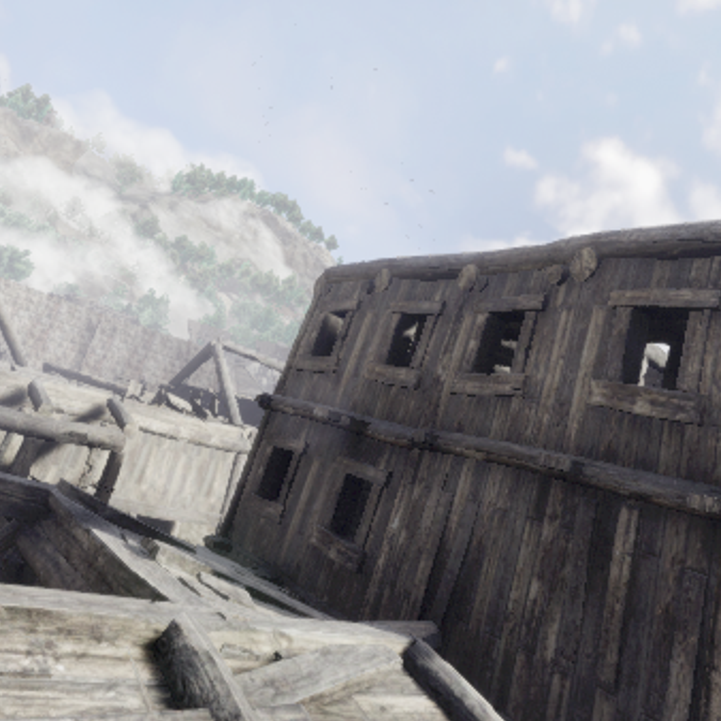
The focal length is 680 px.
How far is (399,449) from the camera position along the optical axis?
1033 centimetres

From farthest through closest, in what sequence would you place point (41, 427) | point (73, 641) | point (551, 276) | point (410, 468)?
point (41, 427)
point (410, 468)
point (551, 276)
point (73, 641)

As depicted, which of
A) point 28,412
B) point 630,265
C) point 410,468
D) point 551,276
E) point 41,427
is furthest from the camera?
point 28,412

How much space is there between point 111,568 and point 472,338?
18.4ft

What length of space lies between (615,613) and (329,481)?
5453mm

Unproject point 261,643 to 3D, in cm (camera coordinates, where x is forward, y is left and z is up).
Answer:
(531, 72, -205)

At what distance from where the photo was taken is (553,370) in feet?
27.9

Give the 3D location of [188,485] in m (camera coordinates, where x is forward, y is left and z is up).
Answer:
(23.38, 5.63, -4.03)

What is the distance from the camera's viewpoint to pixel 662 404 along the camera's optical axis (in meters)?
7.11

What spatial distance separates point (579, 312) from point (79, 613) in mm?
6348

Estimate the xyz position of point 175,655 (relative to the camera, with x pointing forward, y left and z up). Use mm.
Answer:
(4656, 1173, -1872)

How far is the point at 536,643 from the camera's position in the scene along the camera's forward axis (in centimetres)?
750

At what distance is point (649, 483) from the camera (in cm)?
692

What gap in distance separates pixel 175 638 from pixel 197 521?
1949 centimetres

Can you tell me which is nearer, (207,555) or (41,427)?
(207,555)

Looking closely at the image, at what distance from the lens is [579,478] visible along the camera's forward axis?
760 centimetres

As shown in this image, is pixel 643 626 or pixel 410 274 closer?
pixel 643 626

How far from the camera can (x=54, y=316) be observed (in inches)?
1382

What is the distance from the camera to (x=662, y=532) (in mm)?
6774

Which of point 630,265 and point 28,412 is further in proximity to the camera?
point 28,412

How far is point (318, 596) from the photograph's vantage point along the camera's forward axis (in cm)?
1059

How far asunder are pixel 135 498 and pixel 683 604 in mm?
18952

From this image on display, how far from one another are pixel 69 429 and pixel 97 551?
13315 mm
